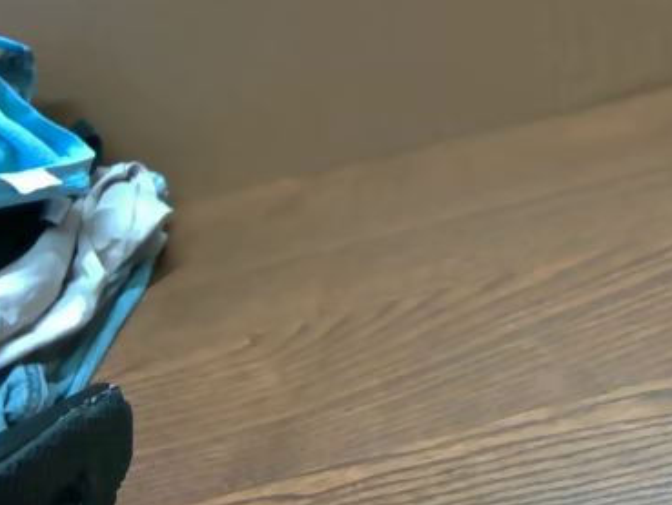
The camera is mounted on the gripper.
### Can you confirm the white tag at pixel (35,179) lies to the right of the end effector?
No.

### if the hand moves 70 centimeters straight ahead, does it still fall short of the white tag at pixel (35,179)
No.

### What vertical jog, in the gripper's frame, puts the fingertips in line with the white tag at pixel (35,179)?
Down by 7.1 centimeters.

